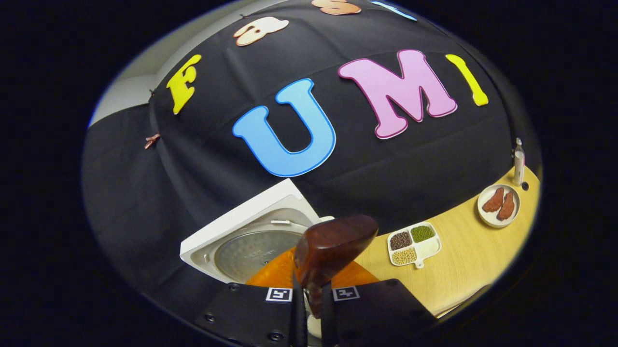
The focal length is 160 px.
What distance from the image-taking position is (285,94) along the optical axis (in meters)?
0.401

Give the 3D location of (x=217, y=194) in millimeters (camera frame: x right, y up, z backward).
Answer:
(-383, -81, -554)

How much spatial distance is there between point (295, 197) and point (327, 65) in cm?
45.6

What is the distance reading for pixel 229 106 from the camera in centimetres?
44.9

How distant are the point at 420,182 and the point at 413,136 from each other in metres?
0.184

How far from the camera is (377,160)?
43.8 centimetres

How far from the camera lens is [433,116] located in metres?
0.343

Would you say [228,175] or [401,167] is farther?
[228,175]

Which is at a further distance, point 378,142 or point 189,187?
point 189,187

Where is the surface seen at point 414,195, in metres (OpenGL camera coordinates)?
(0.371, -0.073, -0.454)

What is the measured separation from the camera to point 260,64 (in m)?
0.373

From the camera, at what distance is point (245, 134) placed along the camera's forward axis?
470mm

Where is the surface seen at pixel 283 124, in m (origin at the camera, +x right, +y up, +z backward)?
(-0.080, 0.183, -0.445)

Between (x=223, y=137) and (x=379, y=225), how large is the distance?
69.9 centimetres

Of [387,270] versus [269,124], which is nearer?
[387,270]

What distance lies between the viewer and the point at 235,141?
0.500 metres

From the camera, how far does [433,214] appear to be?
0.463 metres

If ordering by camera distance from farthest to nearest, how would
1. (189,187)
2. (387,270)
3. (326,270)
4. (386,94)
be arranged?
(189,187), (386,94), (387,270), (326,270)

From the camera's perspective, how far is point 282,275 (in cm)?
8.2

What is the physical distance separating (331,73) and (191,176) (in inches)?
27.31

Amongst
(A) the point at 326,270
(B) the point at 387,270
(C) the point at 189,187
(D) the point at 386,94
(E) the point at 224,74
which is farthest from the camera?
(C) the point at 189,187

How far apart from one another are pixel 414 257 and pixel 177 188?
0.968 meters

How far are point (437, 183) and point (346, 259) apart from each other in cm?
57.1
